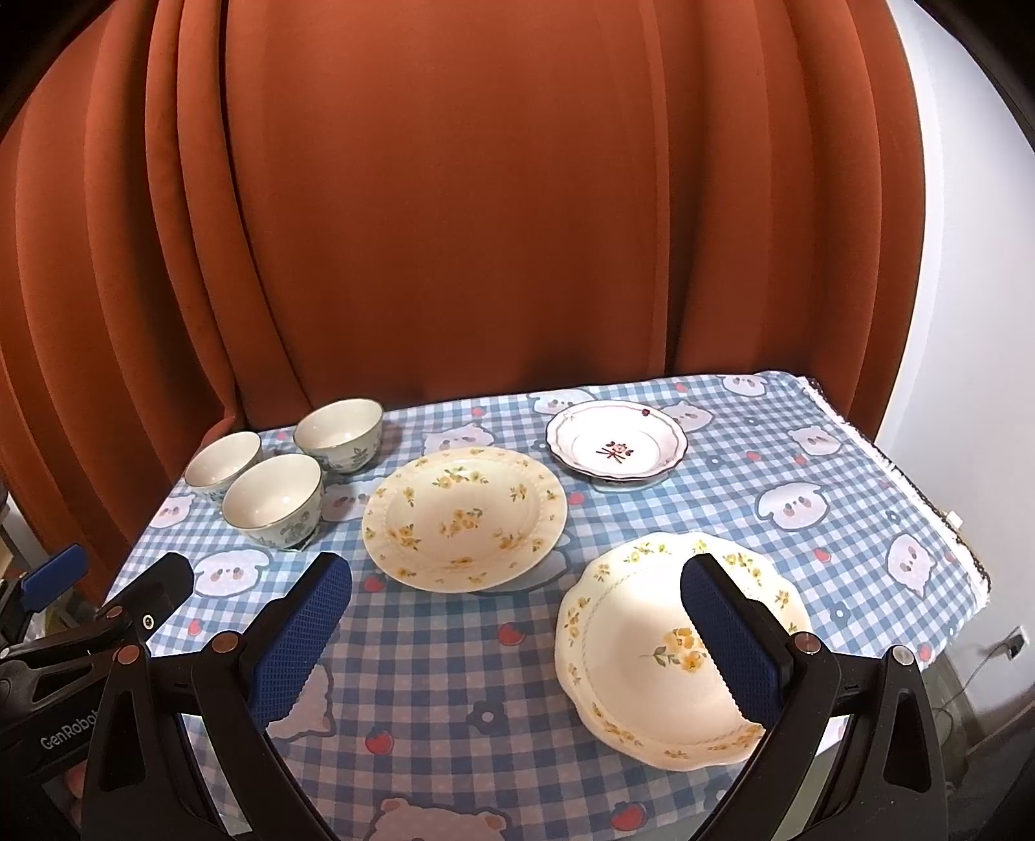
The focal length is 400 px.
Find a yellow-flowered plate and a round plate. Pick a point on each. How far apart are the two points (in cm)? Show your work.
Yellow-flowered plate: pixel (641, 678), depth ≈ 25.7 cm
Round plate: pixel (458, 521), depth ≈ 41.1 cm
Offset across the image ≈ 18.6 cm
Depth offset = 41.1 − 25.7 = 15.4 cm
Distance = √(offset across the image² + depth offset²) = √(18.6² + 15.4²) = 24.1 cm
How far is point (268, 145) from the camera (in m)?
0.347
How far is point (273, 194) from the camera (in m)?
0.393
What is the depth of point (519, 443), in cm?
53.8
